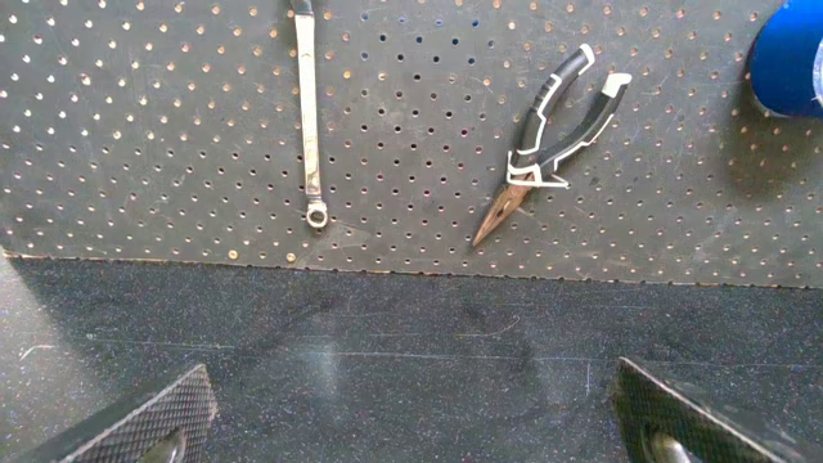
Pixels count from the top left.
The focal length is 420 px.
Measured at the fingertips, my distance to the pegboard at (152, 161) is 0.33 meters.
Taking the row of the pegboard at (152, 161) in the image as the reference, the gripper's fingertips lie below it.
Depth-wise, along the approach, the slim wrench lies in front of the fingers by 0.25 meters.
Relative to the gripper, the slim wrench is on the left.
